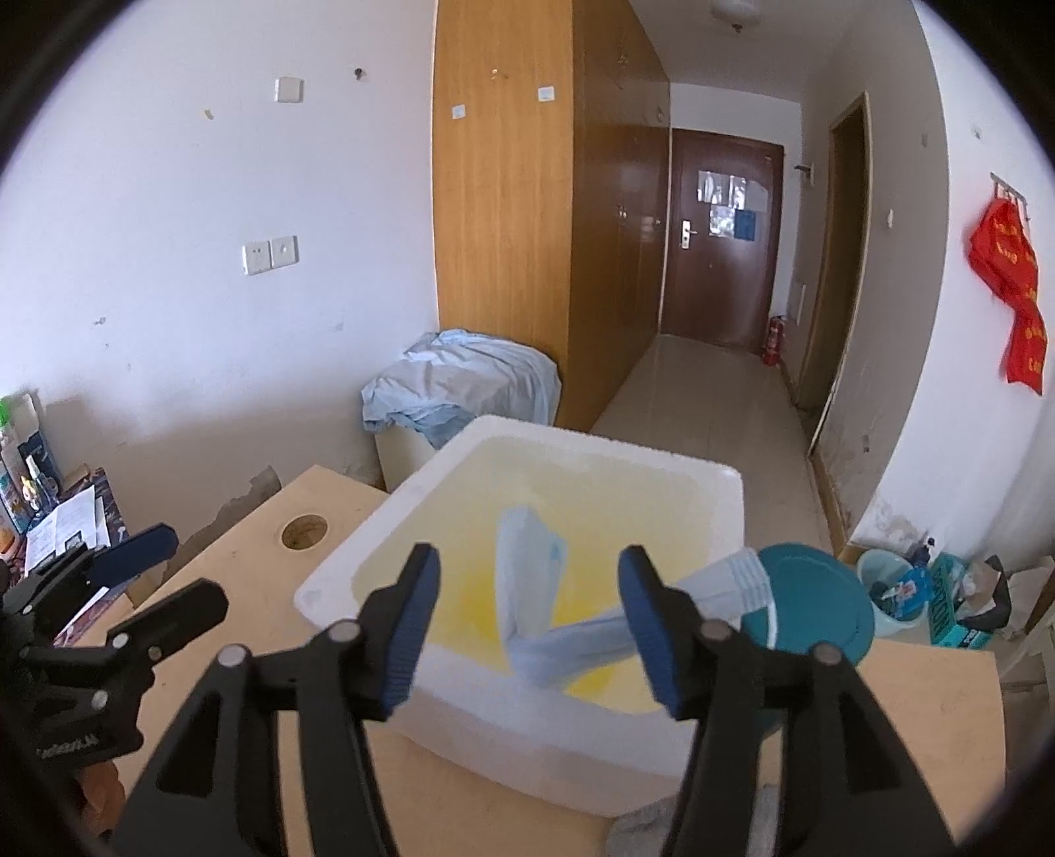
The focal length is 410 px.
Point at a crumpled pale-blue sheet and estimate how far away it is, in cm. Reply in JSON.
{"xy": [462, 389], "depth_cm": 128.0}
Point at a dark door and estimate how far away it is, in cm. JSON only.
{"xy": [723, 244], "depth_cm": 302.7}
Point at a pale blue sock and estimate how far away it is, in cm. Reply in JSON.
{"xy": [574, 643], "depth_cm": 12.3}
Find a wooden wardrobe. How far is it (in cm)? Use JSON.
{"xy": [502, 218], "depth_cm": 133.4}
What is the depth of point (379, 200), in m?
1.161
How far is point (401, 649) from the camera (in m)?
0.076
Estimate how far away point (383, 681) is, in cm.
6.4
